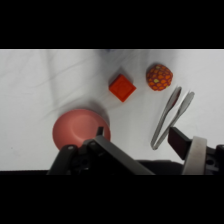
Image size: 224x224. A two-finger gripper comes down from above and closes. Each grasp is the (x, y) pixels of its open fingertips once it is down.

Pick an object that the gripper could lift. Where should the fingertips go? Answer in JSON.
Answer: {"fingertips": [[111, 78], [130, 96]]}

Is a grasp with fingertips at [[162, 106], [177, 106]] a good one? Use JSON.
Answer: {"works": true}

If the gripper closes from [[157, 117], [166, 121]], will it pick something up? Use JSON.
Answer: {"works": false, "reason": "off_balance"}

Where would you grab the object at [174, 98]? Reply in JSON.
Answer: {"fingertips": [[165, 98], [176, 108]]}

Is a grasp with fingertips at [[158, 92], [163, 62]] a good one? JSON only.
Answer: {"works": true}

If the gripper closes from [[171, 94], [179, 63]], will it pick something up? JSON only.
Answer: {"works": false, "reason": "misses"}

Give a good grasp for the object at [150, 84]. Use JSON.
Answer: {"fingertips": [[155, 93], [162, 61]]}

